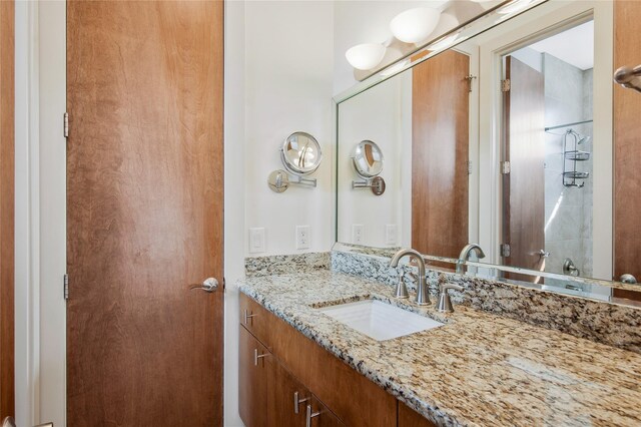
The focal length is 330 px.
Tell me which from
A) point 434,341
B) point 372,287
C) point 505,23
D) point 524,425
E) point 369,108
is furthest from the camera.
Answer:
point 369,108

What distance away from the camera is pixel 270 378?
126 cm

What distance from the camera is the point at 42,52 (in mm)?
1261

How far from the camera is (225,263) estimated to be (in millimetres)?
1631

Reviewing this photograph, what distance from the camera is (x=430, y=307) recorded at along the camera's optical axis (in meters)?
1.16

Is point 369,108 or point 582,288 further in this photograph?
point 369,108

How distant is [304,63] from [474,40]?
0.93m

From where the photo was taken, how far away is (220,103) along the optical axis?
1.62m

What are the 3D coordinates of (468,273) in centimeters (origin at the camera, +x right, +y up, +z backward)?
(54, -22, -120)

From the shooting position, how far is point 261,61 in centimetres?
171

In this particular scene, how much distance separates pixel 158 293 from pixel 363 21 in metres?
1.71

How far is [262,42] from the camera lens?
67.6 inches

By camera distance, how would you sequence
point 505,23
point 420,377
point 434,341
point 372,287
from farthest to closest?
point 372,287
point 505,23
point 434,341
point 420,377

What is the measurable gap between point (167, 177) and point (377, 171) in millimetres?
1039

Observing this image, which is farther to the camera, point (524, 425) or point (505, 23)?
point (505, 23)

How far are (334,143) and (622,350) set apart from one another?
151 cm

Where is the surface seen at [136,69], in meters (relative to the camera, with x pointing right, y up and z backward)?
(-0.80, 0.63, -1.43)

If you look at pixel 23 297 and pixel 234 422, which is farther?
pixel 234 422

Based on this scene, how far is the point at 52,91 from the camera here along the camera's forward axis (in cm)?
128

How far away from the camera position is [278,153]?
5.80 ft

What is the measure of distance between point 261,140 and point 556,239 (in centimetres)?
133

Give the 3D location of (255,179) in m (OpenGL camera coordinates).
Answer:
(-0.34, 0.17, -1.70)

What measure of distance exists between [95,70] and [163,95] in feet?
0.86
